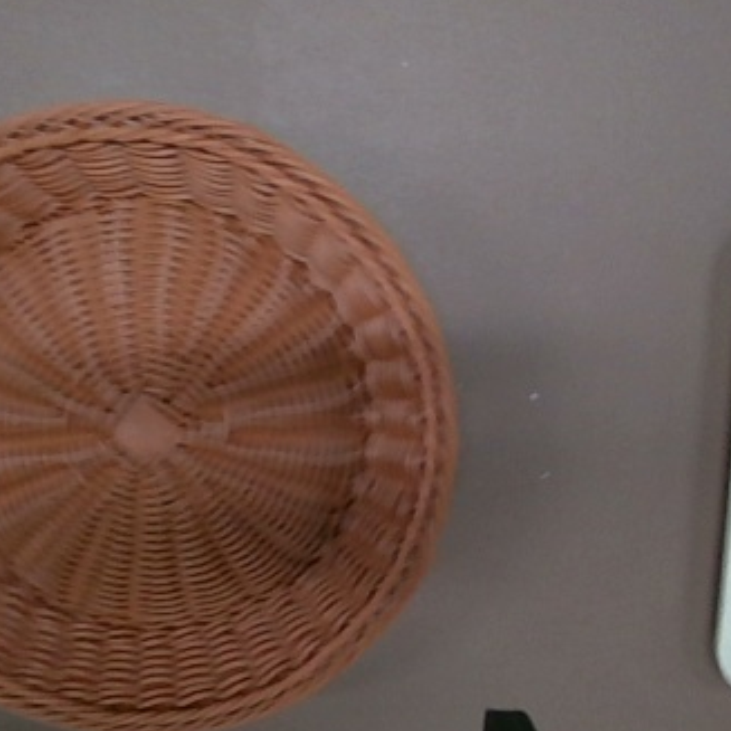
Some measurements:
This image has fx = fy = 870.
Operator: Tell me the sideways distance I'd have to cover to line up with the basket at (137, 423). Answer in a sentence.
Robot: The off-center distance of the basket at (137, 423) from the gripper centerline is 66 mm left.
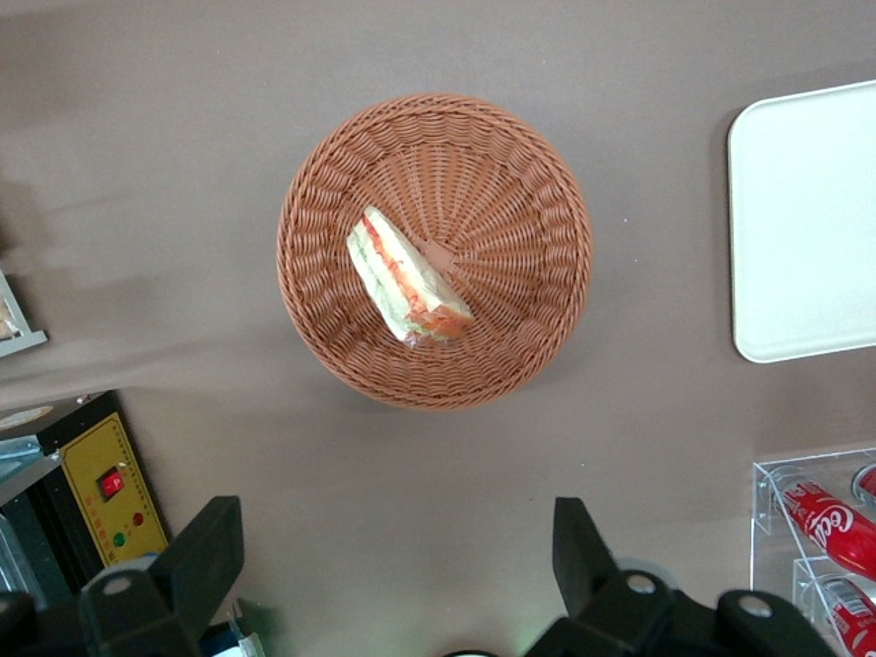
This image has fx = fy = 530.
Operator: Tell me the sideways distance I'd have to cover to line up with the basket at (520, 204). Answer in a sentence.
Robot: The off-center distance of the basket at (520, 204) from the gripper centerline is 91 mm right.
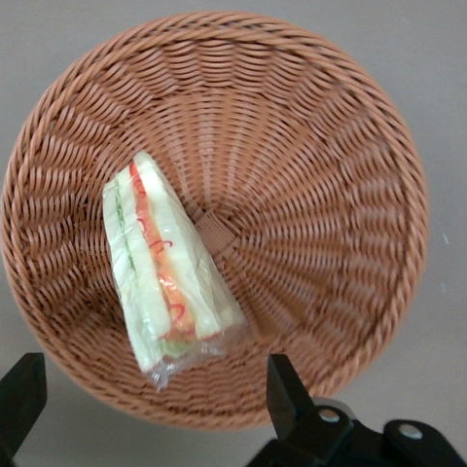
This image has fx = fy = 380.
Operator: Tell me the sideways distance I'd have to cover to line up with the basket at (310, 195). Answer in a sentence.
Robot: The off-center distance of the basket at (310, 195) from the gripper centerline is 107 mm right.
